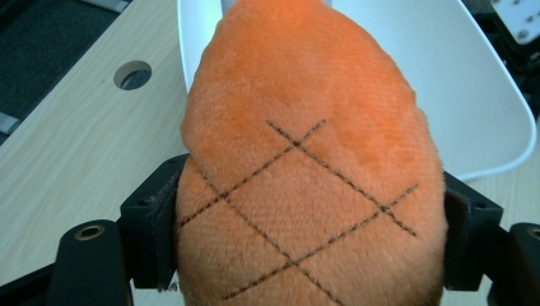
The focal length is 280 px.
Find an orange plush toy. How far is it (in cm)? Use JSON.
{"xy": [312, 221], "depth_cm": 5.9}
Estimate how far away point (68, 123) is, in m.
0.328
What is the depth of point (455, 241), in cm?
6.9
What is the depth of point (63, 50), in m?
1.256
